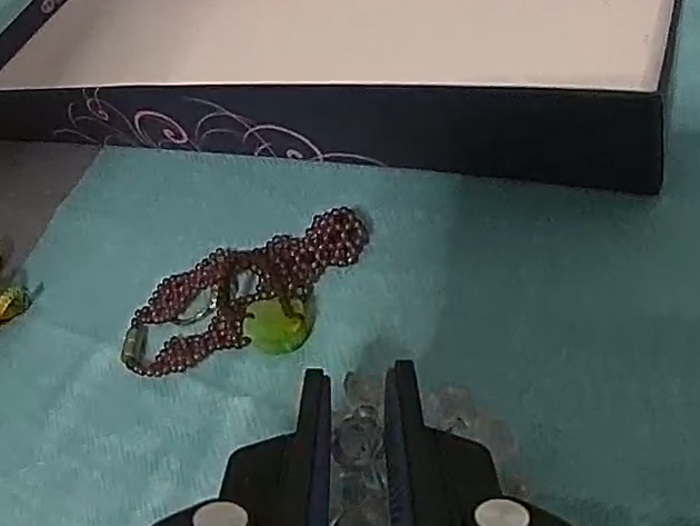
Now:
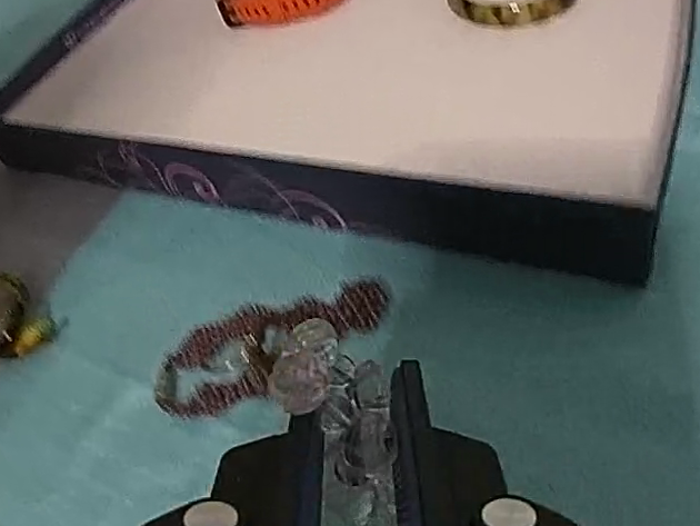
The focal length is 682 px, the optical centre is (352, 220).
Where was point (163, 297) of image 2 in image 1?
[135, 251]
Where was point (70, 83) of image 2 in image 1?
[50, 49]
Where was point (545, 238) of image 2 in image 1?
[536, 144]
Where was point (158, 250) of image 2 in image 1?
[131, 204]
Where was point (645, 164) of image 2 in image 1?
[649, 56]
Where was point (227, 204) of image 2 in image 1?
[200, 148]
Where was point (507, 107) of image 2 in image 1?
[495, 16]
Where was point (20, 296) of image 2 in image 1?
out of view
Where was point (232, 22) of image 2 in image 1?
out of view
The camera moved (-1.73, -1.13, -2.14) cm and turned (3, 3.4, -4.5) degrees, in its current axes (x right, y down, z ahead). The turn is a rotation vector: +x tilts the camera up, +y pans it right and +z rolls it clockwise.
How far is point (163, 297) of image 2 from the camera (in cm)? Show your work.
Match in image 1: (135, 251)
Lens distortion: too large to triangulate
Estimated depth ~ 22.0 cm
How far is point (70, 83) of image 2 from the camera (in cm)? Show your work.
Match in image 1: (50, 49)
Lens distortion: too large to triangulate
Estimated depth ~ 32.8 cm
